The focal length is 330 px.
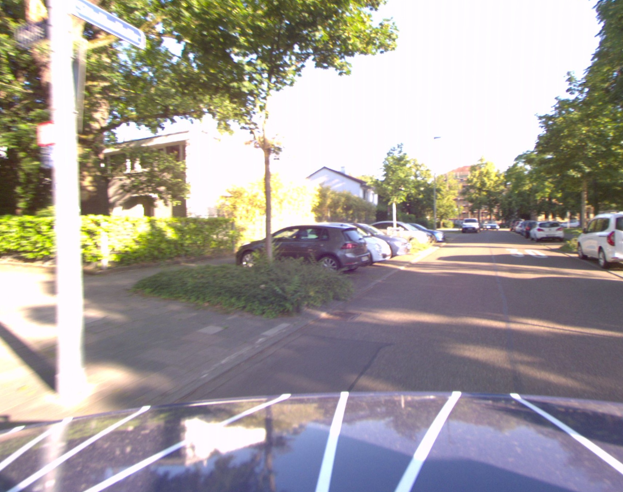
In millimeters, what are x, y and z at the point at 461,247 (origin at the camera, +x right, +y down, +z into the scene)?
(9059, 98, 18942)

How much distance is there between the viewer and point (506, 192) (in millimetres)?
67301

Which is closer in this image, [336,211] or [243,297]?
[243,297]

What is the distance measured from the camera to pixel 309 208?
19.5 meters

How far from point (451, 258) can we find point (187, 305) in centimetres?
1118

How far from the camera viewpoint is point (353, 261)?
8895mm

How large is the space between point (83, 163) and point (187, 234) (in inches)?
141

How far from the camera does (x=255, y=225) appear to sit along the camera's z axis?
15064 millimetres

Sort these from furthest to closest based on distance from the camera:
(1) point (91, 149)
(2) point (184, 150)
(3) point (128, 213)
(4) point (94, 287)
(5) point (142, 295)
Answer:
1. (3) point (128, 213)
2. (2) point (184, 150)
3. (1) point (91, 149)
4. (4) point (94, 287)
5. (5) point (142, 295)

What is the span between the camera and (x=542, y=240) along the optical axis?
23989 millimetres

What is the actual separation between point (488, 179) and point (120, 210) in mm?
74216

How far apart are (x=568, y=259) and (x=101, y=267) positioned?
16470mm

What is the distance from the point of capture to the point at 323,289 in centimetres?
692

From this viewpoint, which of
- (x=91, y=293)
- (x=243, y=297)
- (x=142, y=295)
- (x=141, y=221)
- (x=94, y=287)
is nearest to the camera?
(x=243, y=297)

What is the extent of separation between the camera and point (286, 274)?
7364 mm

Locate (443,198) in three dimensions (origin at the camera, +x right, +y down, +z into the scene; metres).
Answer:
(25.69, -9.08, 61.00)

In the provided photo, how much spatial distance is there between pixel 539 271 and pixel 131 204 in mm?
20690

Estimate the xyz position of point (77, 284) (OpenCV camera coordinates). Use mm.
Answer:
(-5766, 925, 9035)

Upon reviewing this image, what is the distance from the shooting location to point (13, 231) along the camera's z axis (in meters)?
11.3

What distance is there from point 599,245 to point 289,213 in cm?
1312

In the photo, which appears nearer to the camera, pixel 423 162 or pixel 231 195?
pixel 231 195

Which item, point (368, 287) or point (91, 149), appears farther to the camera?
point (91, 149)

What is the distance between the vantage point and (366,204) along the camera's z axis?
2422 centimetres
